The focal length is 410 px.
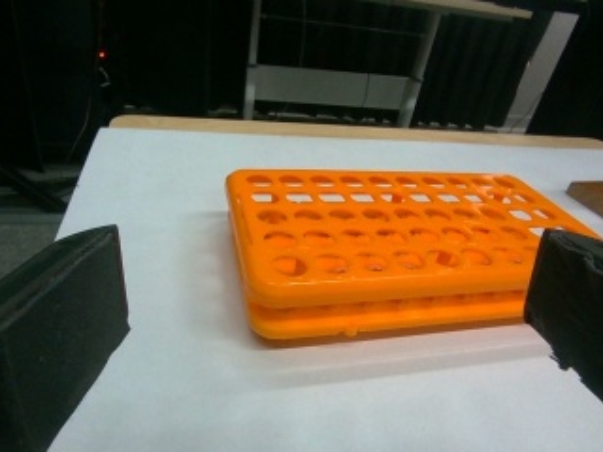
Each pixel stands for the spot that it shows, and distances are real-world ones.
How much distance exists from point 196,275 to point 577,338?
0.722ft

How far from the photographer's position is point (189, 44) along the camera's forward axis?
1.58 metres

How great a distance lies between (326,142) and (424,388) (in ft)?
1.07

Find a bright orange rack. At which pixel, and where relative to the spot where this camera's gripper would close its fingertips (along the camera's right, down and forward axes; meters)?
[387, 238], offset (0.047, 0.000, 0.140)

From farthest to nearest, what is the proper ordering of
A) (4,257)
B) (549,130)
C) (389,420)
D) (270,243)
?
(549,130) → (4,257) → (270,243) → (389,420)

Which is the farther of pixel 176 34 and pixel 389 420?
pixel 176 34

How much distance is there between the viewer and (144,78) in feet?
5.91

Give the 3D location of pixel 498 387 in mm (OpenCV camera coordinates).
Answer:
(108, 88, 227)

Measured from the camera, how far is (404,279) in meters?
0.21

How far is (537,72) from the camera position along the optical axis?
254.3 cm

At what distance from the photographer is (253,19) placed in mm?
1571

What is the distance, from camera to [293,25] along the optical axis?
1.90m

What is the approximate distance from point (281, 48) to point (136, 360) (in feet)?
6.46

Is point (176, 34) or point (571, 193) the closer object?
point (571, 193)

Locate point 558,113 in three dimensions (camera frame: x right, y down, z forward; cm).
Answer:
(89.9, -39.3, 145.8)

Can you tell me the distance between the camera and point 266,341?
0.23 m

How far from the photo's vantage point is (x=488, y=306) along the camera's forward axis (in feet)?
0.81

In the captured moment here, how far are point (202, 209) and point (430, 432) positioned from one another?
22.2 centimetres
